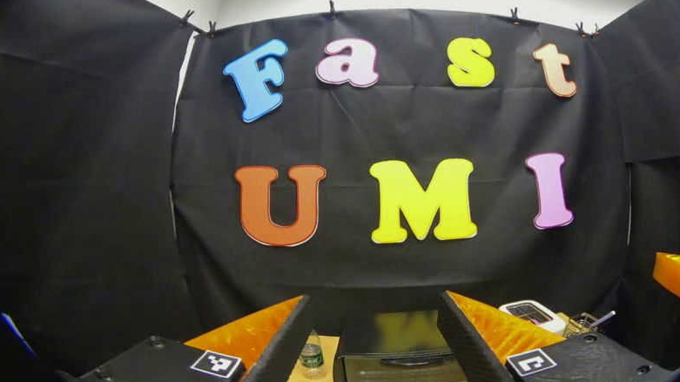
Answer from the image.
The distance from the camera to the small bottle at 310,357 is 50.1 cm.
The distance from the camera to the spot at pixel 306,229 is 85.3 cm.
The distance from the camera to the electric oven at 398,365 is 37.0 cm.
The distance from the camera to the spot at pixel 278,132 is 89.9 cm.
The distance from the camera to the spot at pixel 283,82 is 90.8 cm.
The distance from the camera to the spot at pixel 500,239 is 75.6 cm.
